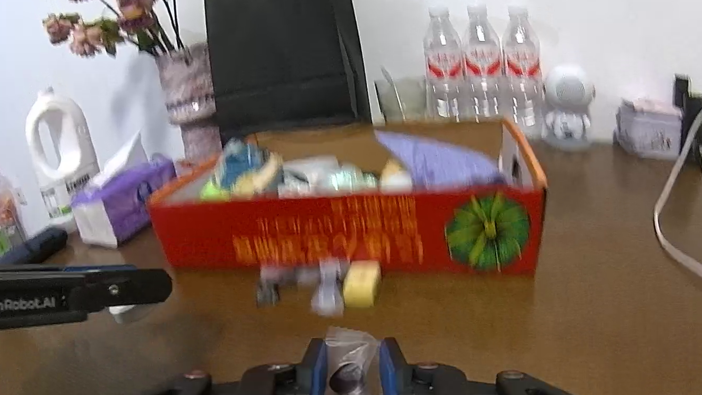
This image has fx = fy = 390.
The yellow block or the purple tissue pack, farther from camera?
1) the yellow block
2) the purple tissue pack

2

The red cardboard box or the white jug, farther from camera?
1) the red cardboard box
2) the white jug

2

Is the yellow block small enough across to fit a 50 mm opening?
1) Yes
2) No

1

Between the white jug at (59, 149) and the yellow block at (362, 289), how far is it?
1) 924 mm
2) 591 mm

2

